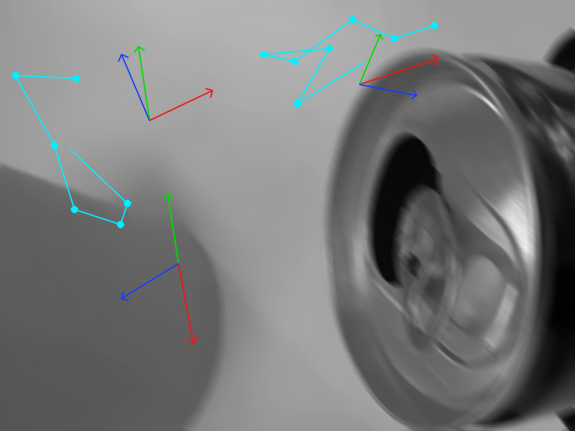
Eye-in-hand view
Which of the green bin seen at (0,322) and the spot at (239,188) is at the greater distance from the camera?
the spot at (239,188)

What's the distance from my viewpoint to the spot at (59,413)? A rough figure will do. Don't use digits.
thirty-two centimetres

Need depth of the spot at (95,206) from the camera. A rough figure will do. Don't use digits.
thirty-eight centimetres

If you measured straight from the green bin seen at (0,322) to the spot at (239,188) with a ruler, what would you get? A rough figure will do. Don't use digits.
seventeen centimetres

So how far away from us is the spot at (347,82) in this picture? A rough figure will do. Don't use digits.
thirty-seven centimetres

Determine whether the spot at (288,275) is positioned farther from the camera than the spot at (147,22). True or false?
false

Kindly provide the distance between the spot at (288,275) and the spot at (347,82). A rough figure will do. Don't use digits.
twelve centimetres

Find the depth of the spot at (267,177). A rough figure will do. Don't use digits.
forty centimetres

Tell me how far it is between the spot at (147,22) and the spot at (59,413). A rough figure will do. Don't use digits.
thirty-two centimetres

